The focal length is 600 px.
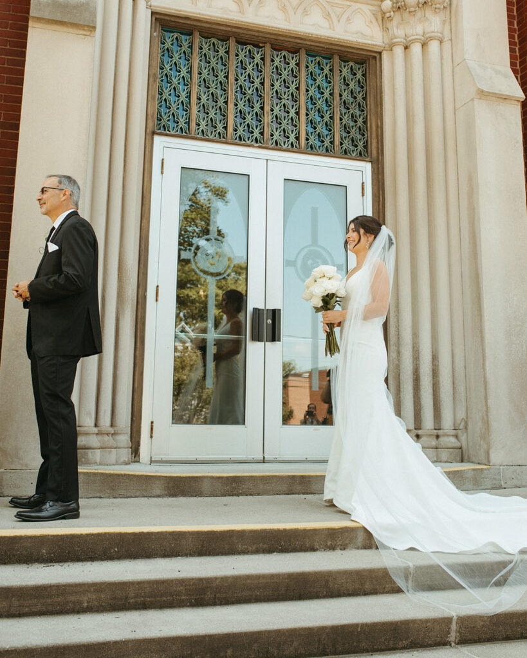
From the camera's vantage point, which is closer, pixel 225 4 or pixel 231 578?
pixel 231 578

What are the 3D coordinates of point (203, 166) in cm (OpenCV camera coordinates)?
(-59, -160, 596)

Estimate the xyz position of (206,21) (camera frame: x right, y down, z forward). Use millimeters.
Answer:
(-575, -3090, 6066)

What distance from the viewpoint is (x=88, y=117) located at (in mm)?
4812

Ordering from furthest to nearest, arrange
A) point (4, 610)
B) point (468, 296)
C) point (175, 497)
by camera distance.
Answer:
point (468, 296) → point (175, 497) → point (4, 610)

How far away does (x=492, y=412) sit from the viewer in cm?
558

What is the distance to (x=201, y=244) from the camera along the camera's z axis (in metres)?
5.92

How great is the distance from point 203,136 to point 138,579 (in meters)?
4.42

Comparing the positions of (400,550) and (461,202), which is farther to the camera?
(461,202)

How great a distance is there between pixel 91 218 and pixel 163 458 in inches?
87.3

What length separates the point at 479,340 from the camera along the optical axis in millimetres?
5730

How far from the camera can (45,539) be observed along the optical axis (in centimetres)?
305

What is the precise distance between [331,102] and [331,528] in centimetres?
470

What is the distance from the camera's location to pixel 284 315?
20.0 ft

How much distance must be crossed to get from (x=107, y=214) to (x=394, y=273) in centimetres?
295

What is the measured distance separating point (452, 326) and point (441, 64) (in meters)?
2.80

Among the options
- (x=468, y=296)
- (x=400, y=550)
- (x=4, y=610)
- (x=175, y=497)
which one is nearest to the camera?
(x=4, y=610)

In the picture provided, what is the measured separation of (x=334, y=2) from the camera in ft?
21.1

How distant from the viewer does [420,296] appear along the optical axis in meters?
6.08

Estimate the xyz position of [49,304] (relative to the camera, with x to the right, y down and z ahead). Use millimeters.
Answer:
(-1292, -146, 3654)

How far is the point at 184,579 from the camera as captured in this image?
2857 mm

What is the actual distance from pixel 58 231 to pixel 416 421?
3913 mm

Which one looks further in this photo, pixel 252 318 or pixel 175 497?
pixel 252 318
